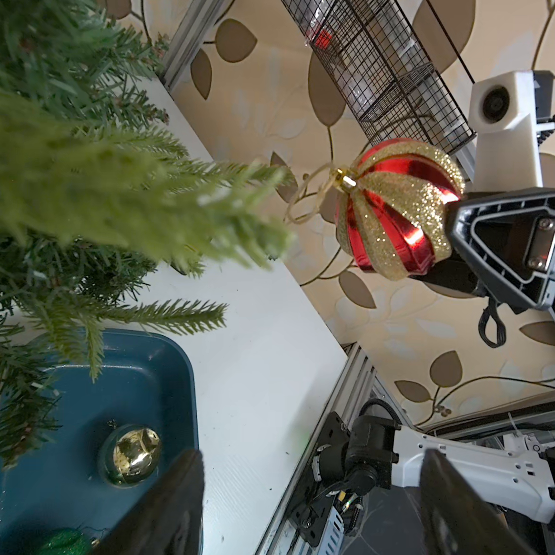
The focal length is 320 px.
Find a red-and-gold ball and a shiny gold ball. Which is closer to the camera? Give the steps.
Red-and-gold ball: at (401, 181), depth ≈ 16.5 cm
Shiny gold ball: at (131, 449), depth ≈ 31.7 cm
Depths: 16.5 < 31.7
Closer: red-and-gold ball
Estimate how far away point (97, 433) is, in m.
0.337
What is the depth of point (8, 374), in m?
0.210
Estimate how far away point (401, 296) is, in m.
0.709
